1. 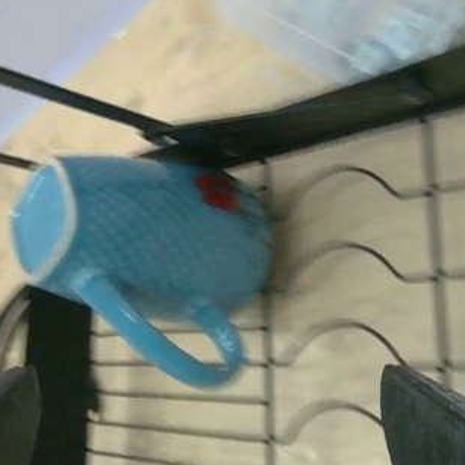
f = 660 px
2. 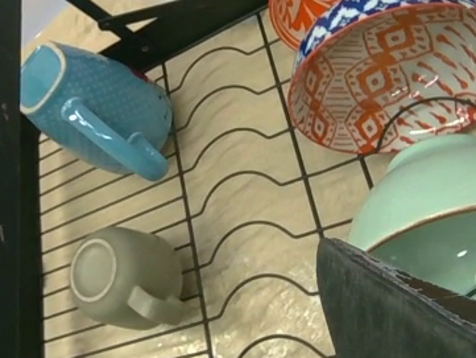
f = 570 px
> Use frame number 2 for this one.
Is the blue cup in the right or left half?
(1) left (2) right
1
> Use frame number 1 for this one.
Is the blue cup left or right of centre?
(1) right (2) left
2
